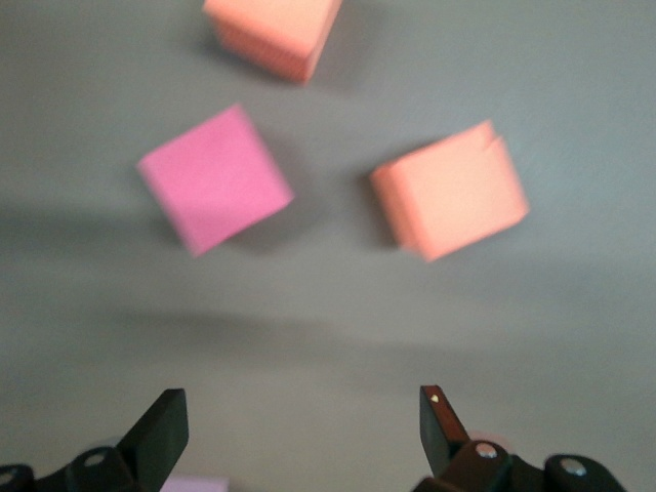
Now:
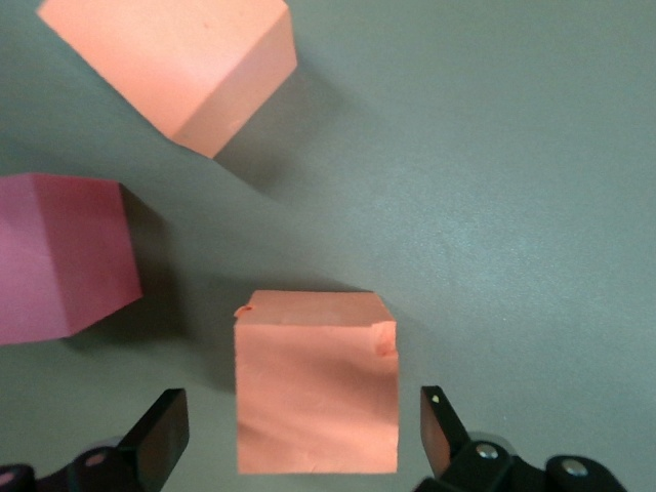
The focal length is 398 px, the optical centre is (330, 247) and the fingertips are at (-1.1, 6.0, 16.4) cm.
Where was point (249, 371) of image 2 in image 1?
[418, 184]
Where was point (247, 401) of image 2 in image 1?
[423, 201]
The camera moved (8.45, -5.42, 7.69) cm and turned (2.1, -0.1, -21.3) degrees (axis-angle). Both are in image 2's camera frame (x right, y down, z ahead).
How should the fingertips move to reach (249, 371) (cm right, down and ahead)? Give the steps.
In image 1: (418, 184)
Lens distortion: small
Corrected for the turn = (418, 184) rotated by (-2.1, 0.1, 21.3) degrees = (433, 235)
Shift in x = 433 - 249 = 184 px
Pixels from centre = 433 - 330 = 103 px
Depth = (focal length * move right - pixels from centre * move ahead) / shift = (398 * 8.45 - 103 * 7.69) / 184 = (3363.1 - 792.07) / 184 = 2571.03 / 184 = 14.0 cm
Right of the camera = (x - centre x) * depth / focal length = (249 - 330) * 14.0 / 398 = -2.8 cm
Down from the camera = (y - centre y) * depth / focal length = (371 - 247) * 14.0 / 398 = 4.4 cm
From the fingertips = (right, down, depth) - fingertips = (-2.8, 4.4, 14.0) - (-1.1, 6.0, 16.4) = (-1.7, -1.6, -2.4) cm
If I closed now, would that point be between the fingertips? no
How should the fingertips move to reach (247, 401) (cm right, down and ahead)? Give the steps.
In image 1: (423, 201)
Lens distortion: small
Corrected for the turn = (423, 201) rotated by (-2.1, 0.1, 21.3) degrees = (431, 252)
Shift in x = 431 - 247 = 184 px
Pixels from centre = 431 - 330 = 101 px
Depth = (focal length * move right - pixels from centre * move ahead) / shift = (398 * 8.45 - 101 * 7.69) / 184 = (3363.1 - 776.69) / 184 = 2586.41 / 184 = 14.1 cm
Right of the camera = (x - centre x) * depth / focal length = (247 - 330) * 14.1 / 398 = -2.9 cm
Down from the camera = (y - centre y) * depth / focal length = (401 - 247) * 14.1 / 398 = 5.5 cm
From the fingertips = (right, down, depth) - fingertips = (-2.9, 5.5, 14.1) - (-1.1, 6.0, 16.4) = (-1.8, -0.5, -2.3) cm
If I closed now, would that point be between the fingertips? yes
